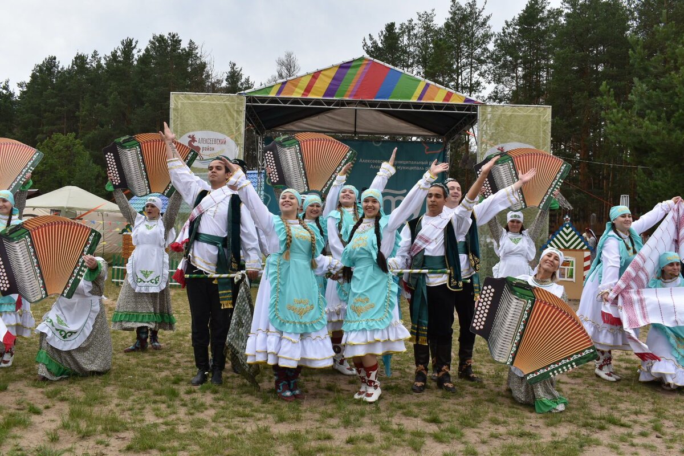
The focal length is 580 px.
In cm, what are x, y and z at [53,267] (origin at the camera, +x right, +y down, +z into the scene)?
(-231, 31, 467)

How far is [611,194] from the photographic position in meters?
24.6

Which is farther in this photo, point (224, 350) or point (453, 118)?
point (453, 118)

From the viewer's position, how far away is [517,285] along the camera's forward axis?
14.4ft

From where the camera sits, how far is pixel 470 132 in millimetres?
14102

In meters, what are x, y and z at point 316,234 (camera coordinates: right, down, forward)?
(-0.21, 0.05, 4.77)

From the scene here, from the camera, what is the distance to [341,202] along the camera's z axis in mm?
5859

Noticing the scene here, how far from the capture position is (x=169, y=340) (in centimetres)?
698

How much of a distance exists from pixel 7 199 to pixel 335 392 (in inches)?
136

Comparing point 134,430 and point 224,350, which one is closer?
point 134,430

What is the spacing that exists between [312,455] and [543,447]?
146 centimetres

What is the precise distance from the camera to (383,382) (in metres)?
5.27

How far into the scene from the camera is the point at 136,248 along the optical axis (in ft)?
21.6

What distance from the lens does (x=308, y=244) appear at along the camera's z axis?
15.0 ft

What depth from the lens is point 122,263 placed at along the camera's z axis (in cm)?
1404

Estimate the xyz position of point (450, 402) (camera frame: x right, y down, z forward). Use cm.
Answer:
(87, 140, 468)

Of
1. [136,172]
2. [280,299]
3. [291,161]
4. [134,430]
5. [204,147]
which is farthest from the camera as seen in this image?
[204,147]

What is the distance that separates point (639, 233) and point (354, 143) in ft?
32.5

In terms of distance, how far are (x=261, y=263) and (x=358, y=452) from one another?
199 cm

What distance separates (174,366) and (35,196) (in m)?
21.0

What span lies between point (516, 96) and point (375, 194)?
22.9 m

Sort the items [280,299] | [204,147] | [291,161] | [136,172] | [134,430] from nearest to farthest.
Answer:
1. [134,430]
2. [280,299]
3. [136,172]
4. [291,161]
5. [204,147]

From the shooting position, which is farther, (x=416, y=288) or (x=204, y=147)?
(x=204, y=147)
